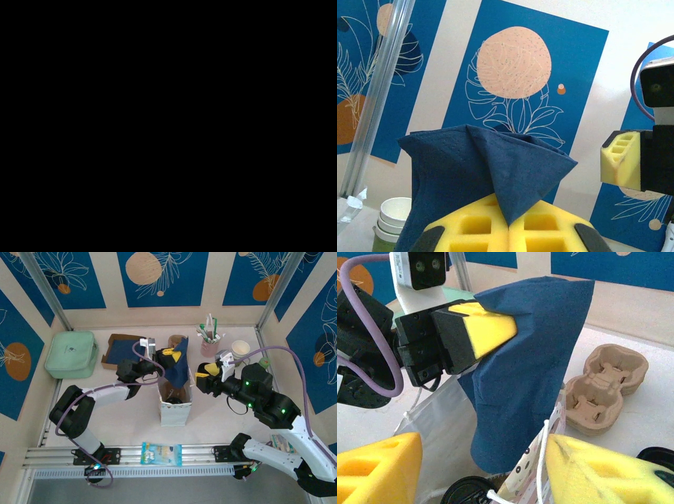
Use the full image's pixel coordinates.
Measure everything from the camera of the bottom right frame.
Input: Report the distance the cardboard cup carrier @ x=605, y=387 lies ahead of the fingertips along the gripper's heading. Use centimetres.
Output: about 31.2 centimetres
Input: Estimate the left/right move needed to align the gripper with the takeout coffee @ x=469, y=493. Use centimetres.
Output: left by 1.8 centimetres
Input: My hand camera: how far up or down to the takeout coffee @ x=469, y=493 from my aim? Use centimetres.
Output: down by 22.7 centimetres
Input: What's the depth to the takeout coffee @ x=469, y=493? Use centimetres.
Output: about 31.3 centimetres
